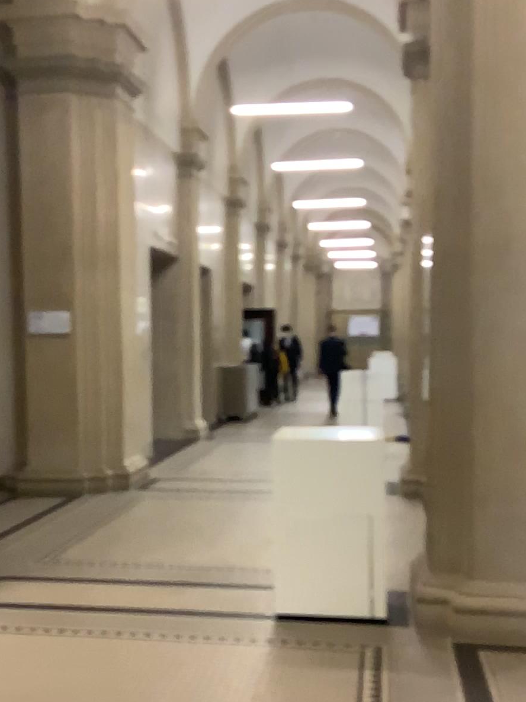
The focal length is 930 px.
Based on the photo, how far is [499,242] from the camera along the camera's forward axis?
4.76 metres

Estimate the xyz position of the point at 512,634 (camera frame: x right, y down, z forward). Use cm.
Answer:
(120, 136, 450)

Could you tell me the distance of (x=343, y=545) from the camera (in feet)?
16.3

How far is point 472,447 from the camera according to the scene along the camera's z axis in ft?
15.8

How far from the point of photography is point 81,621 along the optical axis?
4.83 meters

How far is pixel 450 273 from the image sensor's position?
4952 millimetres

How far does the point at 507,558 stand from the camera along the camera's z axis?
185 inches

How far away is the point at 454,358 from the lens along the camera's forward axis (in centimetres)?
492

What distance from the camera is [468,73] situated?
499 centimetres

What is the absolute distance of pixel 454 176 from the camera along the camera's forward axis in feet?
16.2

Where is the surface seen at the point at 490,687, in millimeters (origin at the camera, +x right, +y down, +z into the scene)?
(987, 1461, 4044)
